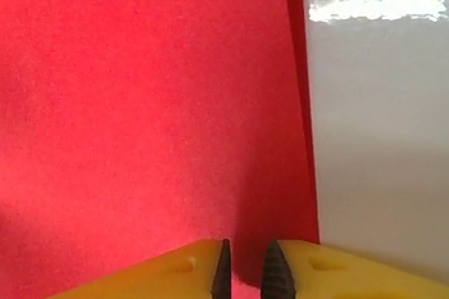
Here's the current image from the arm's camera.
In gripper-forward terms, how far away is the red sheet at <125, 48> from the tips in millimetres? Answer: 21
To aim at the red sheet at <125, 48>, where should the TCP go, across and up or down in millimetres? Use signs: + is left and down. Answer: 25, -34
